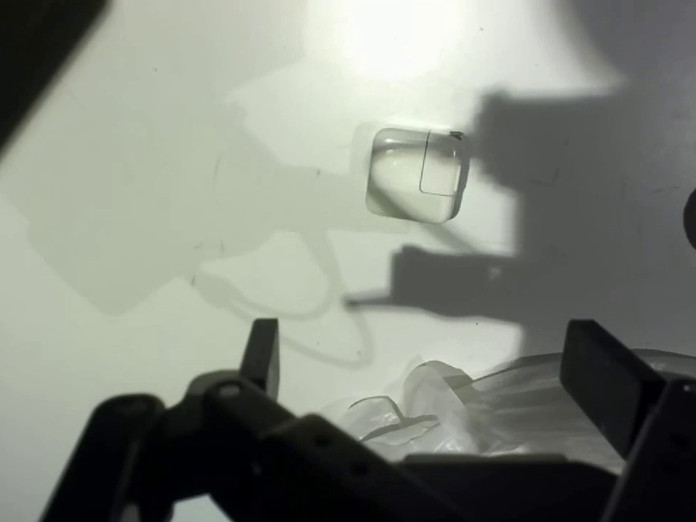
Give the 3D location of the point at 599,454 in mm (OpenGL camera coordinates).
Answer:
(148, -114, -320)

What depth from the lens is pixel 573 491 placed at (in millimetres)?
90

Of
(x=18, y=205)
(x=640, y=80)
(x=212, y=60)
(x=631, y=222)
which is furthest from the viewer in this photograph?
(x=18, y=205)

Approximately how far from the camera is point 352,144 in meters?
0.300

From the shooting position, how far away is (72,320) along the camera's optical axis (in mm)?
388

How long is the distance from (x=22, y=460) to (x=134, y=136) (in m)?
0.319

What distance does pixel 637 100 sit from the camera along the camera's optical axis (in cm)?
26.4

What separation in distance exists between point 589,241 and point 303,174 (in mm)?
162

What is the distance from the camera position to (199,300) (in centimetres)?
35.7

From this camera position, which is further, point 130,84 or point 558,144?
point 130,84

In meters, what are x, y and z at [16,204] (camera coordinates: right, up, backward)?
(-0.235, 0.040, -0.366)

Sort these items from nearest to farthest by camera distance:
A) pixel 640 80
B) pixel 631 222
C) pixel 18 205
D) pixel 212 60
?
pixel 640 80
pixel 631 222
pixel 212 60
pixel 18 205

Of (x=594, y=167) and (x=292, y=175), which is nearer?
(x=594, y=167)

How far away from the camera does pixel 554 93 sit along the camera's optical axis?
10.65 inches

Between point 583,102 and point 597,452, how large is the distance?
0.658 ft

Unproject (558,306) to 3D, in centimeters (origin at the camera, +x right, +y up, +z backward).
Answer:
(11.8, -2.5, -30.4)

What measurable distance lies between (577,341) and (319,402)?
0.777 feet

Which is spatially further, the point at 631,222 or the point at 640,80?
the point at 631,222

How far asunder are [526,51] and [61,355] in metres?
0.380

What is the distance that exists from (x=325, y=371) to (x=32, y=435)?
27.7 cm

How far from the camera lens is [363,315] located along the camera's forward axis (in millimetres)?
333

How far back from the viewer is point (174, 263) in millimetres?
352

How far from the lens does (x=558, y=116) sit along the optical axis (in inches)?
10.76
